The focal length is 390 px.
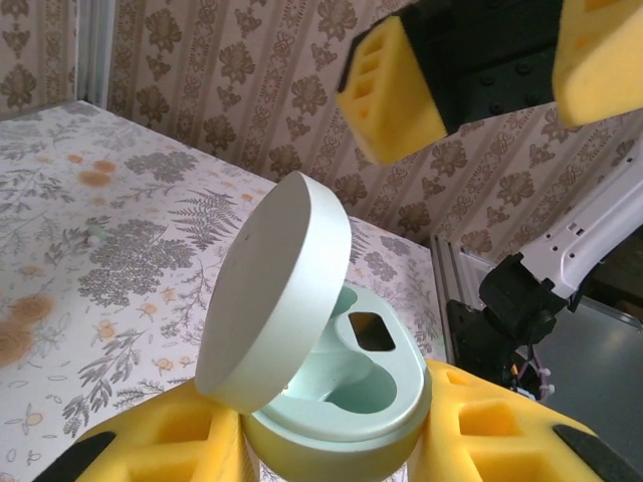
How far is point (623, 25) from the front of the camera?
0.091 metres

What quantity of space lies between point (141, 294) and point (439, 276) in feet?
1.564

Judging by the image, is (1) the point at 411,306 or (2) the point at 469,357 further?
(1) the point at 411,306

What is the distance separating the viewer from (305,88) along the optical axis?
70.3 centimetres

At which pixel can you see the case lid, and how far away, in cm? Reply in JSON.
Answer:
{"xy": [276, 291], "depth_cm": 6.0}

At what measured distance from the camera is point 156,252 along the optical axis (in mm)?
468

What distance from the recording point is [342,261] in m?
0.063

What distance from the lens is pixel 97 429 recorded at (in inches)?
2.47

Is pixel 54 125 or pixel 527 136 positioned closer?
pixel 54 125

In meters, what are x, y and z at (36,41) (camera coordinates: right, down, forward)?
(-0.456, -0.316, 0.613)

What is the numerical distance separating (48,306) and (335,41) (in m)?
0.569

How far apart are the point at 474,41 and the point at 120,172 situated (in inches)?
21.38

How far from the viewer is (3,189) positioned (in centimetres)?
45.7

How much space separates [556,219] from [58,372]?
80.6 centimetres

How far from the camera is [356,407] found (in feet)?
0.247

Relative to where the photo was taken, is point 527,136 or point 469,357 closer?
point 469,357

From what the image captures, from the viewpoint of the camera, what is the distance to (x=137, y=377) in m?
0.337

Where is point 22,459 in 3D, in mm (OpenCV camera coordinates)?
(-204, 147, 263)
